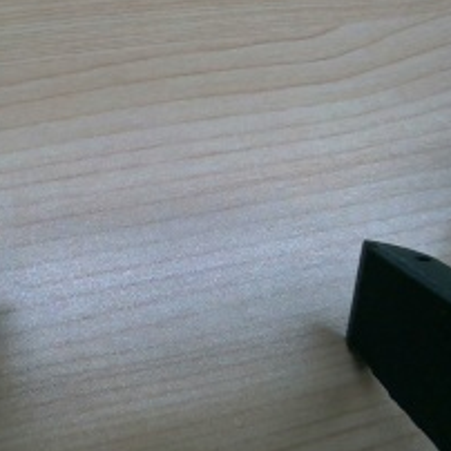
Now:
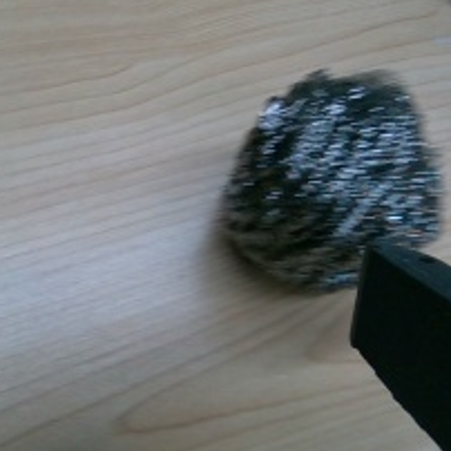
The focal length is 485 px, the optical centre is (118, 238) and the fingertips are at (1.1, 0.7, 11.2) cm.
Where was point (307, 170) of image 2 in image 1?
out of view
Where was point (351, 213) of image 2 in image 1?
out of view
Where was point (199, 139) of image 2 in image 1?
[442, 128]
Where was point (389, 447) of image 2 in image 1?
out of view
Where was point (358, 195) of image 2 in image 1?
out of view
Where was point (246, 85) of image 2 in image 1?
out of view
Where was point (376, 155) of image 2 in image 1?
out of view
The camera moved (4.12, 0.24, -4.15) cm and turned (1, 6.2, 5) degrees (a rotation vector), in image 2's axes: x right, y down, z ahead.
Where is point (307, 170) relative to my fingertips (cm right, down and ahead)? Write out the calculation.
Same point in image 1: out of view, so can't triangulate
Depth ≈ 12.1 cm
Right of the camera = (x - centre x) · depth / focal length = (307 - 118) · 12.1 / 485 = 4.7 cm
Down from the camera = (y - centre y) · depth / focal length = (170 - 238) · 12.1 / 485 = -1.7 cm
Offset = (right, down, depth) - fingertips = (4.7, -1.7, 12.1) - (1.1, 0.7, 11.2) = (3.6, -2.4, 0.9) cm
If I closed now, would that point be between the fingertips? no
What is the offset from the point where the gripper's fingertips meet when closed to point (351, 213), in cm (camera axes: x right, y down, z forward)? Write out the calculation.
Same point in image 1: out of view, so can't triangulate
Depth ≈ 12.0 cm
Right of the camera = (x - centre x) · depth / focal length = (351 - 118) · 12.0 / 485 = 5.8 cm
Down from the camera = (y - centre y) · depth / focal length = (213 - 238) · 12.0 / 485 = -0.6 cm
Offset = (right, down, depth) - fingertips = (5.8, -0.6, 12.0) - (1.1, 0.7, 11.2) = (4.7, -1.3, 0.8) cm
If I closed now, would that point be between the fingertips? maybe
